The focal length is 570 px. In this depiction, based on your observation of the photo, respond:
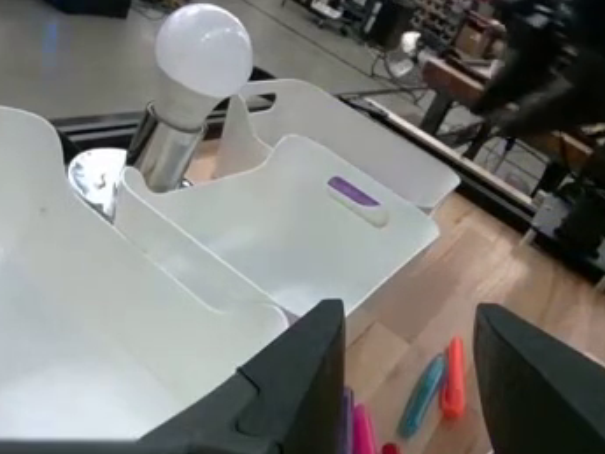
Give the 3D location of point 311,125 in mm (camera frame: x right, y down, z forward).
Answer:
(10, -103, 583)

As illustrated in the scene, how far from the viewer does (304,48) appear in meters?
3.765

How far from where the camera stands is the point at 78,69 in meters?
2.658

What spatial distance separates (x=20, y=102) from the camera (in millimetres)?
2198

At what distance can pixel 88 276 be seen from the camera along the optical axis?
31.2 centimetres

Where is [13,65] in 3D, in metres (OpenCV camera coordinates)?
(-1.156, -0.650, 2.433)

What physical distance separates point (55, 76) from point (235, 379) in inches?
106.28

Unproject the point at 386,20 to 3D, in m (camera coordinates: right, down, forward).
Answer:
(0.588, -1.434, 3.906)

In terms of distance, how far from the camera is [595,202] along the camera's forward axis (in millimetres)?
671

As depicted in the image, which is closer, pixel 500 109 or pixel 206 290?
pixel 206 290

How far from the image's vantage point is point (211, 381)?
28.0 centimetres

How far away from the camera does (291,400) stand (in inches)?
2.62

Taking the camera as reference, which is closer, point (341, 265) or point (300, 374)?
point (300, 374)

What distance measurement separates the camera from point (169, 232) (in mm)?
280

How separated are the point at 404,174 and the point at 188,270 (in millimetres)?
321

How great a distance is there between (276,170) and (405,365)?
172mm

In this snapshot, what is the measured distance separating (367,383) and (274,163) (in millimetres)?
176

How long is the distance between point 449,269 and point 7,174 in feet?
1.252

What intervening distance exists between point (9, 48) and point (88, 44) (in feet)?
1.527

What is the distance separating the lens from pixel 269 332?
0.828 ft

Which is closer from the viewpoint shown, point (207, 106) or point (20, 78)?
point (207, 106)

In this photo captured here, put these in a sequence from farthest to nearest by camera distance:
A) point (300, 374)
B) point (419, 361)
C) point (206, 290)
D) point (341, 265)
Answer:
point (341, 265) > point (419, 361) > point (206, 290) > point (300, 374)

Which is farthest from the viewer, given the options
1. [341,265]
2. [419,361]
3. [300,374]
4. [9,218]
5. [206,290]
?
[341,265]
